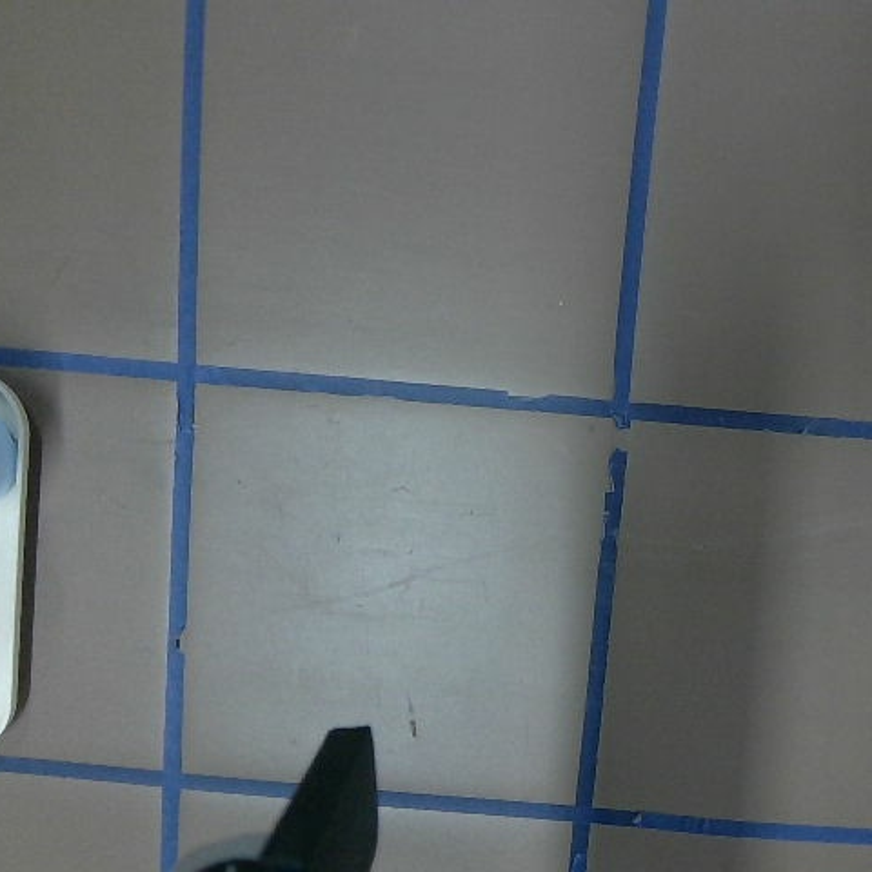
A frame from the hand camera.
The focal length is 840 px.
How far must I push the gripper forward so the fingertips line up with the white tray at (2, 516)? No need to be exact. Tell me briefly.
The white tray is 12 in ahead.

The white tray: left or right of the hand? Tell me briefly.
Should be left.

